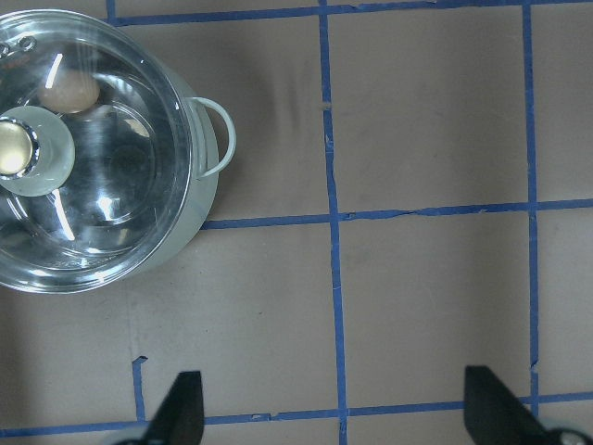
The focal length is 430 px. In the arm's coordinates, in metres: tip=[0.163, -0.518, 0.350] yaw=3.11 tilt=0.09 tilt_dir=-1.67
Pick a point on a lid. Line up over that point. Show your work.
Lid: pixel (95, 136)
Going straight down, the gripper lands at: (308, 269)
Gap right in the picture ≈ -0.224 m
Gap up in the picture ≈ 0.152 m
Picture right, in the arm's axes = (cos(yaw), sin(yaw)) = (cos(3.11), sin(3.11)) = (-1.000, 0.032)
Picture up, in the arm's axes = (-sin(yaw), cos(yaw)) = (-0.032, -1.000)
Move = gap right * picture right + gap up * picture up = -0.224 * (-1.000, 0.032) + 0.152 * (-0.032, -1.000) = (0.219, -0.159) m
Goal = tip + move = (0.163, -0.518) + (0.219, -0.159) = (0.382, -0.677) m
Length of the move = sqrt(0.219^2 + (-0.159)^2) = 0.271 m
Lined up before moving (within 0.02 m)? 0.271 >= 0.02, so no
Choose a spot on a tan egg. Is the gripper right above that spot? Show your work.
Tan egg: pixel (72, 93)
Going straight down, the gripper lands at: (308, 269)
Gap right in the picture ≈ -0.232 m
Gap up in the picture ≈ 0.190 m
Picture right, in the arm's axes = (cos(yaw), sin(yaw)) = (cos(3.11), sin(3.11)) = (-1.000, 0.032)
Picture up, in the arm's axes = (-sin(yaw), cos(yaw)) = (-0.032, -1.000)
Move = gap right * picture right + gap up * picture up = -0.232 * (-1.000, 0.032) + 0.190 * (-0.032, -1.000) = (0.226, -0.197) m
Goal = tip + move = (0.163, -0.518) + (0.226, -0.197) = (0.389, -0.715) m
Length of the move = sqrt(0.226^2 + (-0.197)^2) = 0.300 m
Lined up (within 0.02 m)? 0.300 >= 0.02, so no
